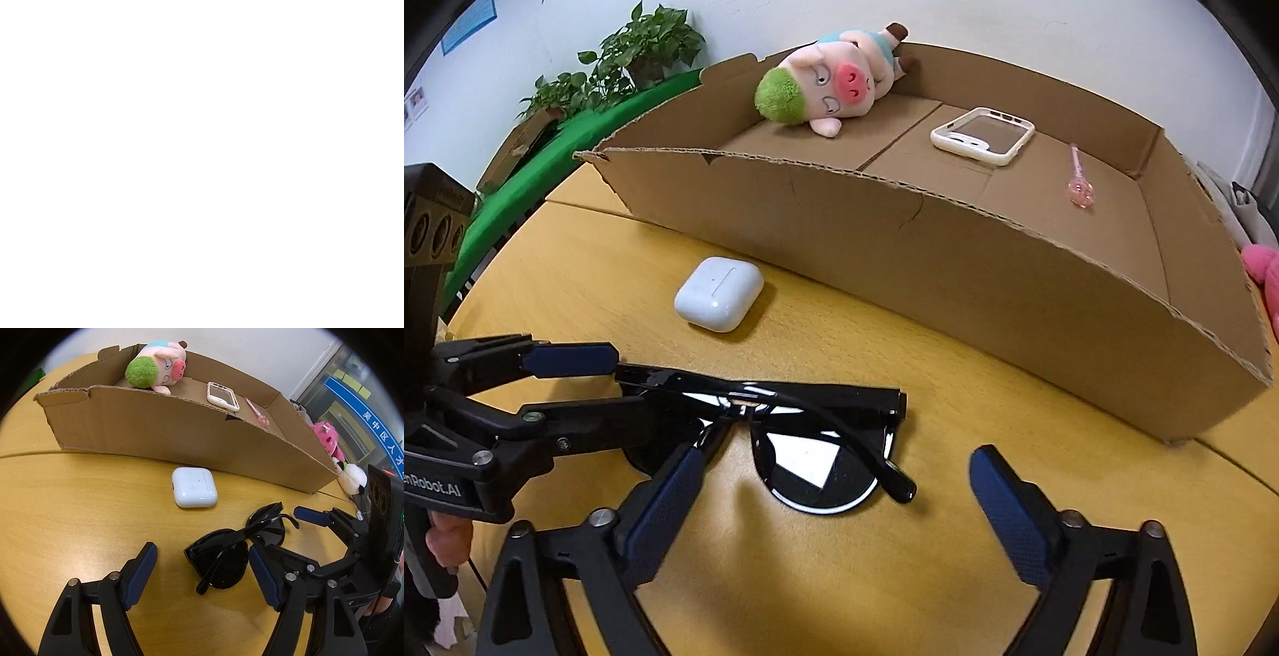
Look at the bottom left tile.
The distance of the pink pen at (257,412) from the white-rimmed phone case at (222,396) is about 10 centimeters.
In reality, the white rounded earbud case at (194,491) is 4 centimeters wide.
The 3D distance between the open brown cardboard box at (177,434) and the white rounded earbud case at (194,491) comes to 5 centimeters.
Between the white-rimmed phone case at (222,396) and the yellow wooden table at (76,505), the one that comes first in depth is the yellow wooden table.
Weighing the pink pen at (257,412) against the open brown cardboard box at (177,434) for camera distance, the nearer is the open brown cardboard box.
